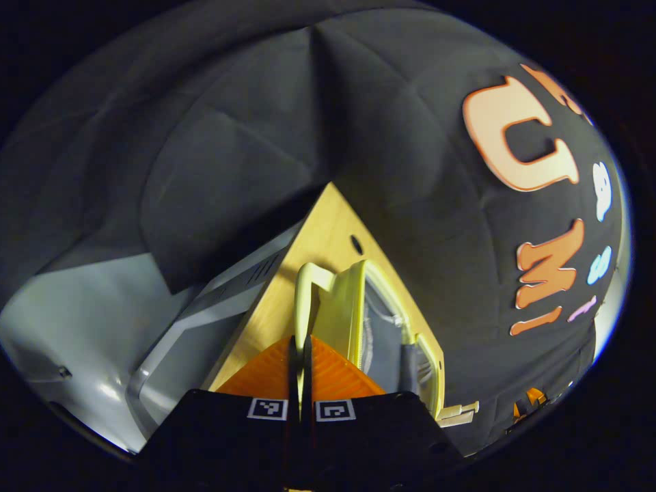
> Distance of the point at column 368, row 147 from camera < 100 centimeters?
Yes.
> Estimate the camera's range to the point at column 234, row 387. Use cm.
Roughly 7.4 centimeters from the viewpoint.
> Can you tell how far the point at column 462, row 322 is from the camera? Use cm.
It's 74.8 centimeters away.
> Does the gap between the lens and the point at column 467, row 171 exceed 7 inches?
Yes.
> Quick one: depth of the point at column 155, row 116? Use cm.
I'd say 26.5 centimeters.
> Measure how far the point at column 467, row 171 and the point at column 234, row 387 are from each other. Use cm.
I'd say 58.2 centimeters.
